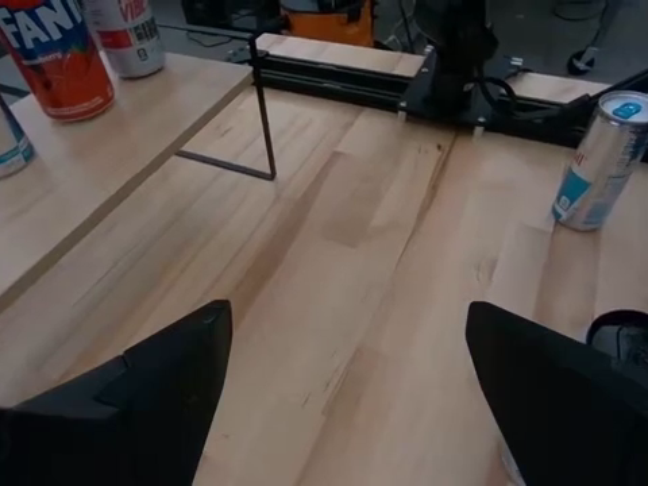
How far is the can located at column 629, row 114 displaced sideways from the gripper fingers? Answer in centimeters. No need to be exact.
Right: 27 centimeters.
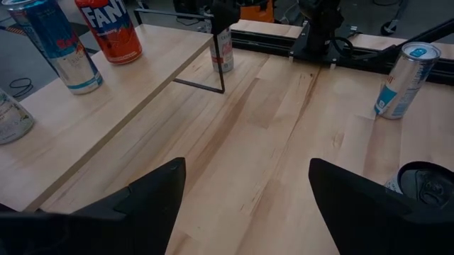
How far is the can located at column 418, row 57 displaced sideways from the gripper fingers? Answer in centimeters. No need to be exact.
Right: 29 centimeters.
